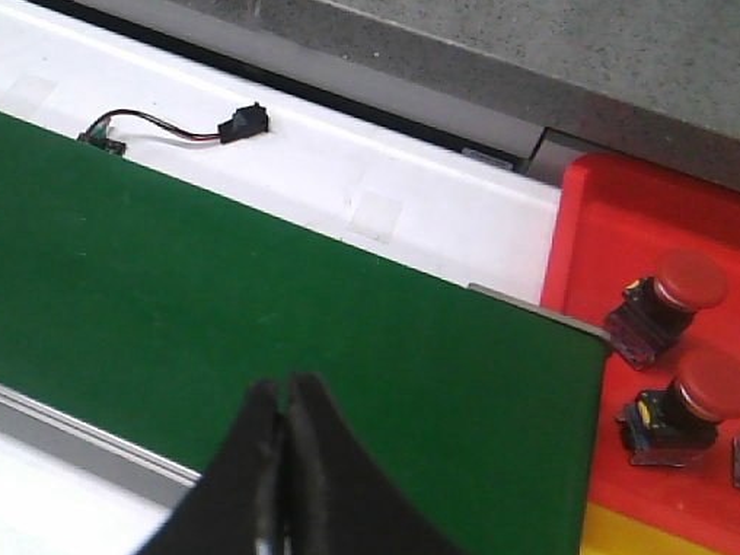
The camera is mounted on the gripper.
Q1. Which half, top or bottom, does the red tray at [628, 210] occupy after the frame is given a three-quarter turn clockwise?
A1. Top

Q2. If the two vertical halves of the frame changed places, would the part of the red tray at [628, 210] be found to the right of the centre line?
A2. No

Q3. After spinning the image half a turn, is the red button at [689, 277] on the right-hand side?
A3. No

